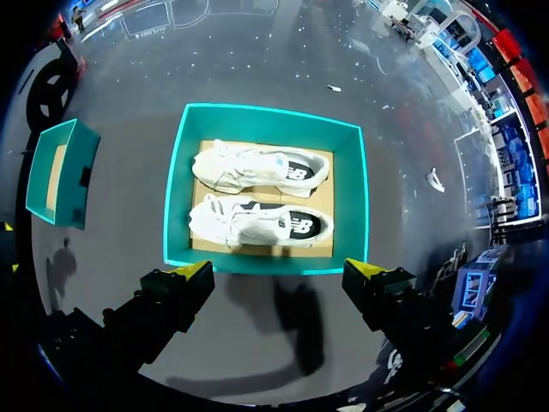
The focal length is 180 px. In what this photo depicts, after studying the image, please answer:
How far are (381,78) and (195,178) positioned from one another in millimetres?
885

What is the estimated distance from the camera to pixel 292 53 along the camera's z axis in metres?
0.537

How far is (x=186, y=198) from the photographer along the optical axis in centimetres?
35.0

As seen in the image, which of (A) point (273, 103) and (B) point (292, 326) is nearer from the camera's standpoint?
(B) point (292, 326)

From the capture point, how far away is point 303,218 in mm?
344

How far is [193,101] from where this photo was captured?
43.7cm

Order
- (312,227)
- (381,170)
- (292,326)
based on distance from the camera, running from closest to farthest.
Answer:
1. (312,227)
2. (292,326)
3. (381,170)

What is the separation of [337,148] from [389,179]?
238mm

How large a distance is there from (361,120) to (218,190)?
508 millimetres

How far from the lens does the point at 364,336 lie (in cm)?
42.2

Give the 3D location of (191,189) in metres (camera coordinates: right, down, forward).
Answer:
(-0.199, -0.020, 0.384)

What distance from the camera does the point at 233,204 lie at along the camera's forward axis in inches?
13.55

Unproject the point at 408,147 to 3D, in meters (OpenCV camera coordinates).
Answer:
(0.521, -0.202, 0.573)

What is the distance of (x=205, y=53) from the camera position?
47.0cm

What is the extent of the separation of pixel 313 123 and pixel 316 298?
424 mm

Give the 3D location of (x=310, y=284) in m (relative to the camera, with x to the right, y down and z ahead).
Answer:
(0.082, 0.221, 0.421)

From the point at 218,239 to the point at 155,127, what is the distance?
373 millimetres

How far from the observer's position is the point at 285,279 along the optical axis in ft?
1.353

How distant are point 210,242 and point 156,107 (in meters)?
0.434

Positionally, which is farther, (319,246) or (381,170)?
(381,170)

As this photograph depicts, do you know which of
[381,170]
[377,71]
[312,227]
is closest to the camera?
[312,227]

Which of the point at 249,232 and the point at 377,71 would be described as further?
the point at 377,71

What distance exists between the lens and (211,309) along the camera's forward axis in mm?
366
